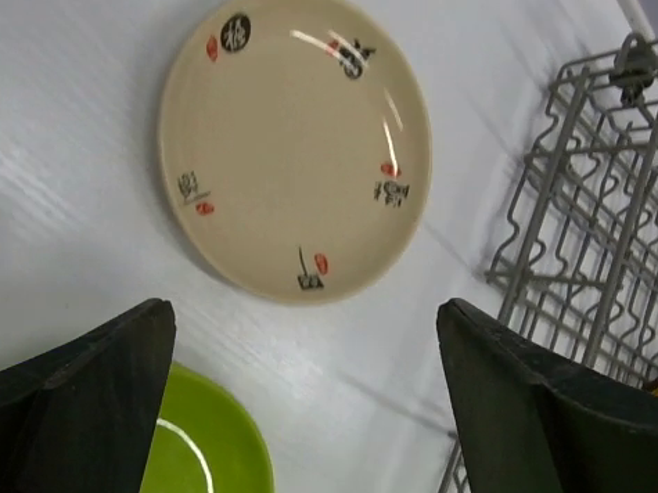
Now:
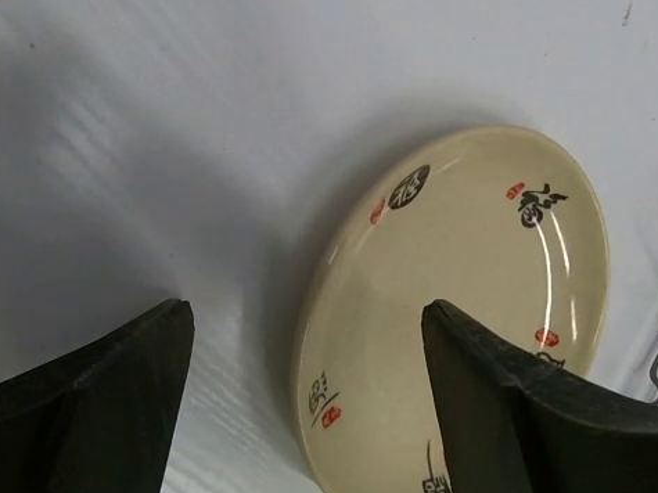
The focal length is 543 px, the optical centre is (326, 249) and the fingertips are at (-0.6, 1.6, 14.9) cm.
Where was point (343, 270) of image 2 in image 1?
[194, 93]
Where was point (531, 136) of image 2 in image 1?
out of view
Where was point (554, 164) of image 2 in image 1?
[358, 22]
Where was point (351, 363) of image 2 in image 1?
[217, 172]
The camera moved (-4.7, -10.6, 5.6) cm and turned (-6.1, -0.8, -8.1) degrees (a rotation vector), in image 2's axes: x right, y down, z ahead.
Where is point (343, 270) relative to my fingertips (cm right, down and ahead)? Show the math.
Match in image 1: (194, 93)
Lens distortion: small
Without the rotation = (194, 93) rotated by (6.1, 0.8, 8.1) degrees = (225, 12)
Parallax in y = 12 − 270 = -258 px
Pixels from centre = 12 − 249 = -237 px
Depth = (focal length × move down − pixels from centre × move ahead) ÷ parallax = (543 × (-10.6) − (-237) × 5.6) ÷ (-258) = (-5755.8 − (-1327.2)) ÷ (-258) = -4428.6 ÷ (-258) = 17.2 cm
Right of the camera = (x − centre x) × depth ÷ focal length = (343 − 326) × 17.2 ÷ 543 = 0.5 cm
Down from the camera = (y − centre y) × depth ÷ focal length = (270 − 249) × 17.2 ÷ 543 = 0.7 cm
Offset = (right, down, depth) − fingertips = (0.5, 0.7, 17.2) − (-0.6, 1.6, 14.9) = (1.1, -0.9, 2.3) cm
Between the fingers? no
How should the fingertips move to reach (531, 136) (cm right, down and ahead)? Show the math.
Match in image 1: out of view, so can't triangulate
Depth ≈ 19.0 cm
Right of the camera = (x − centre x) × depth ÷ focal length = (531 − 326) × 19.0 ÷ 543 = 7.2 cm
Down from the camera = (y − centre y) × depth ÷ focal length = (136 − 249) × 19.0 ÷ 543 = -4.0 cm
Offset = (right, down, depth) − fingertips = (7.2, -4.0, 19.0) − (-0.6, 1.6, 14.9) = (7.8, -5.6, 4.1) cm
Between the fingers? no
